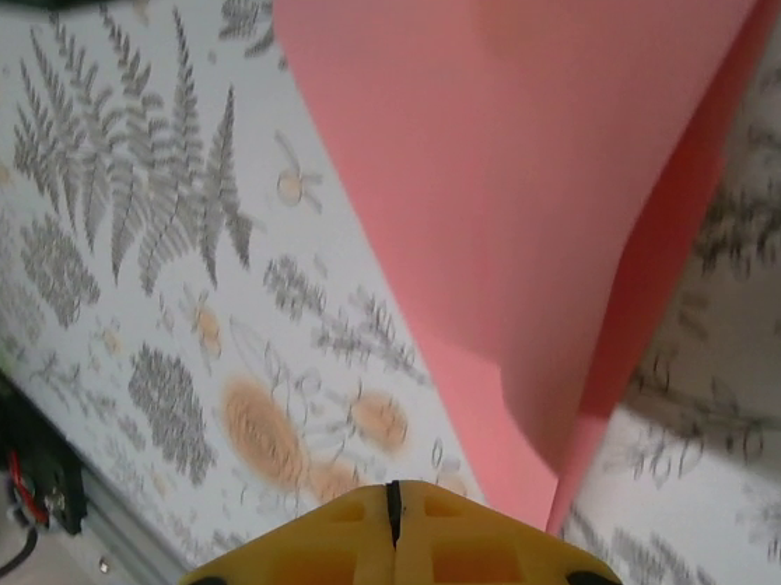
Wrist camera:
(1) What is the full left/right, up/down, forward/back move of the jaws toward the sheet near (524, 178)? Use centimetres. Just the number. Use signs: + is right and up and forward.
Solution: (+2.4, +5.0, +3.2)
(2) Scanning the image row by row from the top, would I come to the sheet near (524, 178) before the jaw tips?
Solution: yes
